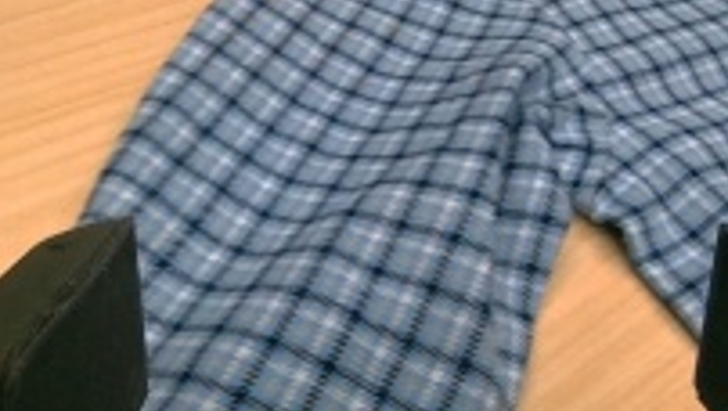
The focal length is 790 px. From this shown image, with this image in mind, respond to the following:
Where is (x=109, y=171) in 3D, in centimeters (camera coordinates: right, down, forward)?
(-5.2, -0.7, 15.9)

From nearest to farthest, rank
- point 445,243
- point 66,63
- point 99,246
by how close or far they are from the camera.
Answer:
point 99,246, point 445,243, point 66,63

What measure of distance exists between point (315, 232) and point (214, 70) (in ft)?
0.173

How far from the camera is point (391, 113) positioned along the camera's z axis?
186 mm

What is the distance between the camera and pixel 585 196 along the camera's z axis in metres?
0.176

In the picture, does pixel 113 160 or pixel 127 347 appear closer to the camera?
pixel 127 347

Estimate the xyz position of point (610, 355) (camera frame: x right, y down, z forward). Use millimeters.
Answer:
(50, 31, 159)

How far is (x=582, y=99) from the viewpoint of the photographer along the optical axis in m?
0.193

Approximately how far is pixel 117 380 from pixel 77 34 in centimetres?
14.1

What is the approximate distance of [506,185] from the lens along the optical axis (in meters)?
0.169

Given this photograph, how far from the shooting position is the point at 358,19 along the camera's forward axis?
208 mm

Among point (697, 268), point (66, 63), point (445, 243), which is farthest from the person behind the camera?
point (66, 63)

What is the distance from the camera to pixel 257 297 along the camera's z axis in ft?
0.467

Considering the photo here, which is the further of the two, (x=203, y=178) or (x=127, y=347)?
(x=203, y=178)

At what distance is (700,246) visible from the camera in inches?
6.80

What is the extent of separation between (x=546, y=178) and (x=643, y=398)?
49mm

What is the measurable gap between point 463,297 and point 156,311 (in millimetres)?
58

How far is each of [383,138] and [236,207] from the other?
0.037 metres

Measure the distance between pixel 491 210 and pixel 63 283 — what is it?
0.092 meters

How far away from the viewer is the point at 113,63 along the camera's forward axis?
19.7 centimetres

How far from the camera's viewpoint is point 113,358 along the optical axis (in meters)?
0.086

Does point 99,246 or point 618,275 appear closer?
point 99,246

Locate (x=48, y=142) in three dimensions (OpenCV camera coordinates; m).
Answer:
(-0.072, -0.014, 0.179)
